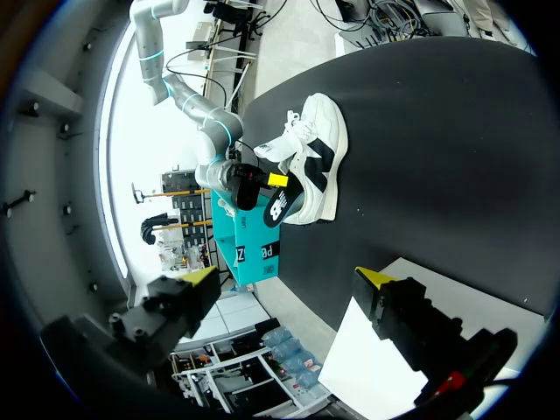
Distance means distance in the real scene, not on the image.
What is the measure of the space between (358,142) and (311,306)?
0.489 m

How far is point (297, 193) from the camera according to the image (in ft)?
1.195

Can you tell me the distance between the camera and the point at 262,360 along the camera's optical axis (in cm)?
195.1

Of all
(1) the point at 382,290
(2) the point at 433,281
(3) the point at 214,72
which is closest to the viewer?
(1) the point at 382,290

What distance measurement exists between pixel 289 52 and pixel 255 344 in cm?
406.6

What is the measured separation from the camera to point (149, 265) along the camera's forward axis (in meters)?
2.887

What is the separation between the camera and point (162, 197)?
9.069ft

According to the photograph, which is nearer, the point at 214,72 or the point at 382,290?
the point at 382,290

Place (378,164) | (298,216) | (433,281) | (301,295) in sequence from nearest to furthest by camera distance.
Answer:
(433,281) < (378,164) < (298,216) < (301,295)

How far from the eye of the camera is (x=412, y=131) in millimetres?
227

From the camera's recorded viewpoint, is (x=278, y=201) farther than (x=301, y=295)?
No

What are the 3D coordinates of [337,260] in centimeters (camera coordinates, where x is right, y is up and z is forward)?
(12.6, -13.0, 41.2)

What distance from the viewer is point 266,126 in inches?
24.80

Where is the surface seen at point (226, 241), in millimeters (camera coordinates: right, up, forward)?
(-295, -185, 893)

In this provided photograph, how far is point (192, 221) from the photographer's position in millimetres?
2723

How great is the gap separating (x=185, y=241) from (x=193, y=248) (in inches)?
21.54

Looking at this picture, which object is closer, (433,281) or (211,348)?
(433,281)

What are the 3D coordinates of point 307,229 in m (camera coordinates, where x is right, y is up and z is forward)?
(0.063, -0.065, 0.496)

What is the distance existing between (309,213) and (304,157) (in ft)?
0.368

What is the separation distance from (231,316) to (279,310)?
96.1cm

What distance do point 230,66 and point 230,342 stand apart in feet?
16.196

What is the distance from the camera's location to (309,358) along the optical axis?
5.963ft

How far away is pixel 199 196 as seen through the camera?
2711 mm
